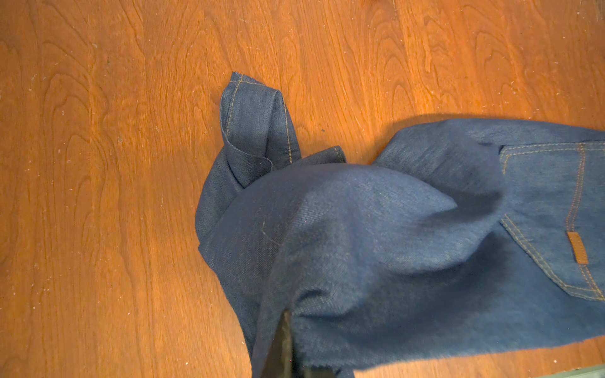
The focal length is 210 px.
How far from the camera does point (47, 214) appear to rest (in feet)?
0.746

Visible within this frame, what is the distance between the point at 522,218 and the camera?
25.5 centimetres

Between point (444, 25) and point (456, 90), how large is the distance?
9.2 centimetres

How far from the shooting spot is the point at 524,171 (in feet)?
0.865

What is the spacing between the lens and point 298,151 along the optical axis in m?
0.251

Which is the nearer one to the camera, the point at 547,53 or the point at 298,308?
the point at 298,308

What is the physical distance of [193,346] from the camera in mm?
222

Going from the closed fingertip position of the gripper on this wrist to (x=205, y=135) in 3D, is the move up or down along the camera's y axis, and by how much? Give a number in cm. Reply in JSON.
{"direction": "up", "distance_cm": 11.7}

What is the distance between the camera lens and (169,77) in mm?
256

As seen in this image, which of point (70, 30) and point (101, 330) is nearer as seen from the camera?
point (101, 330)

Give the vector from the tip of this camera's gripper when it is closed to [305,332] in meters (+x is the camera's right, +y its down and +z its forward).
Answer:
(0.004, -0.004, -0.017)

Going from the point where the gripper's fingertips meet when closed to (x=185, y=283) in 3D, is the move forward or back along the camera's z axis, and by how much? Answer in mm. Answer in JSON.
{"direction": "forward", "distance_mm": 135}

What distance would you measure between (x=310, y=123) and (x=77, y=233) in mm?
283

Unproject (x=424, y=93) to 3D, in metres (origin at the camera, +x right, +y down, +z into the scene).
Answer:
(0.169, -0.126, 0.280)

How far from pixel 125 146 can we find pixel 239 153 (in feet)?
0.436

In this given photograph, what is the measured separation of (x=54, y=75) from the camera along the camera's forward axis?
24.6cm

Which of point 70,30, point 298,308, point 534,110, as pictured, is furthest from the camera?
point 534,110

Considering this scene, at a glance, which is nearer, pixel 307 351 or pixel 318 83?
pixel 307 351

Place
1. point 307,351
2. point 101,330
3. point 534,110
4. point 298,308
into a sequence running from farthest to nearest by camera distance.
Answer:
point 534,110
point 101,330
point 298,308
point 307,351

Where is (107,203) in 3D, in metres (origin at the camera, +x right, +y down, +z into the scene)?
(-0.210, 0.008, 0.233)

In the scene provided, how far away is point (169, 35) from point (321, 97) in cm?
20.1

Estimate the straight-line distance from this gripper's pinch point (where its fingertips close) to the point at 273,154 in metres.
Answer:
0.183

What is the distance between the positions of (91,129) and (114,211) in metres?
0.095

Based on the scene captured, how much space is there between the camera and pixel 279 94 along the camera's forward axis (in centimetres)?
25.6

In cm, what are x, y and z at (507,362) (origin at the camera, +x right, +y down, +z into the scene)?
(24.5, 18.2, 24.5)

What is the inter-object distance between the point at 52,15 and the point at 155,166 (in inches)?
8.60

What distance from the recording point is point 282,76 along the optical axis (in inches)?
10.52
